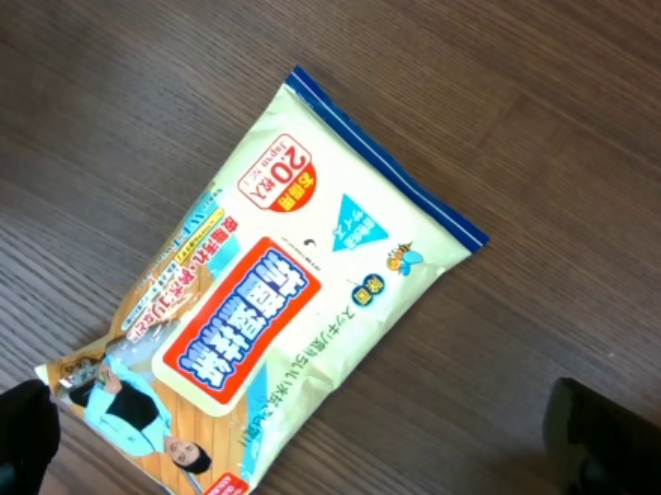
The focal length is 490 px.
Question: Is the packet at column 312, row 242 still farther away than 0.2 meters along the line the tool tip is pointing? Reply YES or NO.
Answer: NO

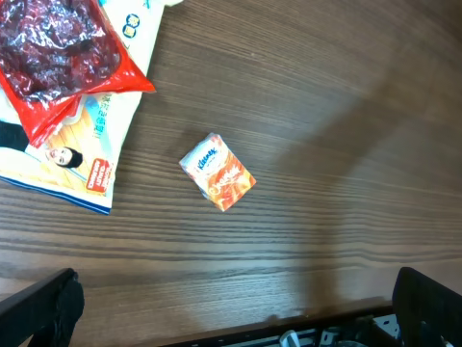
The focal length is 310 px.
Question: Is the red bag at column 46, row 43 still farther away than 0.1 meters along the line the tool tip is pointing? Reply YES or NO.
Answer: YES

